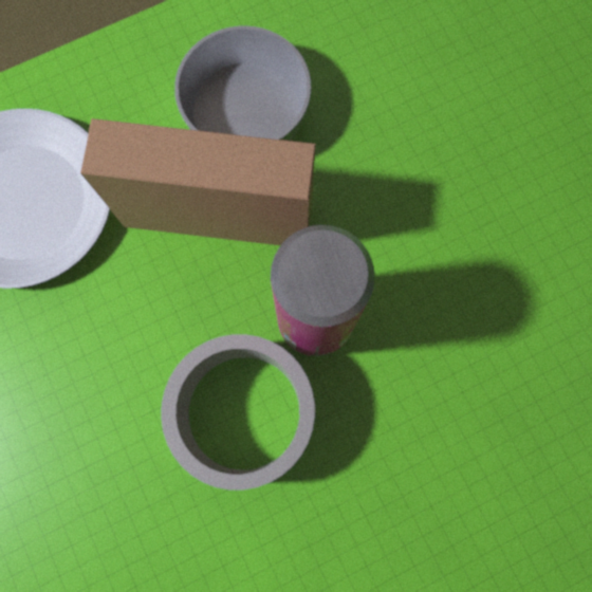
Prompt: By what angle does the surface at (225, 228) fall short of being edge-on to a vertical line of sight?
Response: About 0 deg

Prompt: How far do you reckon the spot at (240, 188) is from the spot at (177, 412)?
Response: About 14.3 cm

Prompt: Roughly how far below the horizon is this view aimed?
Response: About 78 deg

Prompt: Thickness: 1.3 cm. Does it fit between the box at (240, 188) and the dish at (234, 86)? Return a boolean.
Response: True

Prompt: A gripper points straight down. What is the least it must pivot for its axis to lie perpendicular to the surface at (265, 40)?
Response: About 83 deg

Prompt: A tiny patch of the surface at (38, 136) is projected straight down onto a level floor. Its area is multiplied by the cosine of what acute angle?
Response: About 29 deg

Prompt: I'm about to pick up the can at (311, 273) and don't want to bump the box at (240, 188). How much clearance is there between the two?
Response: About 2.5 cm

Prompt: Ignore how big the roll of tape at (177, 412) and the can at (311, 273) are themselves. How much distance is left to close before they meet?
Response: About 0.8 cm

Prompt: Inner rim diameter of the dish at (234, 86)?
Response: About 9.0 cm

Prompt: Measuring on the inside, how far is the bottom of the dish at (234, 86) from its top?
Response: About 3.4 cm

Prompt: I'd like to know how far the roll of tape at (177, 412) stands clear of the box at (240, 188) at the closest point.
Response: About 7.4 cm

